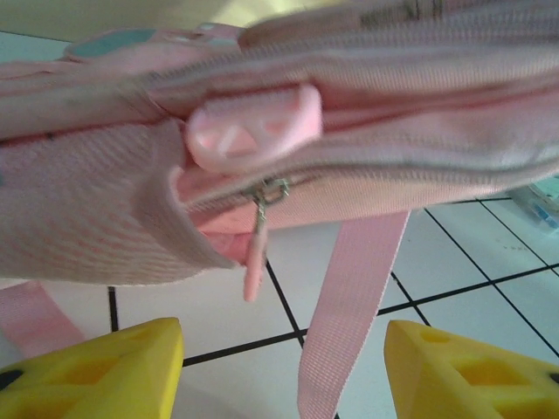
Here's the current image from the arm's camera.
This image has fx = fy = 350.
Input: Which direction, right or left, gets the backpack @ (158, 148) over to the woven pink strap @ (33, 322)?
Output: Left.
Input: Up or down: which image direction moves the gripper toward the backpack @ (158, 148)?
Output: Up.
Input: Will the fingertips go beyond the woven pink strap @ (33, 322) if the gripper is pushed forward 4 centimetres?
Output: Nope.
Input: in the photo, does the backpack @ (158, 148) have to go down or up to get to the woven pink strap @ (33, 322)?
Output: Down.
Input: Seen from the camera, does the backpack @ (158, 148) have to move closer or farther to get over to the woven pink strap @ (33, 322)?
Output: Farther.
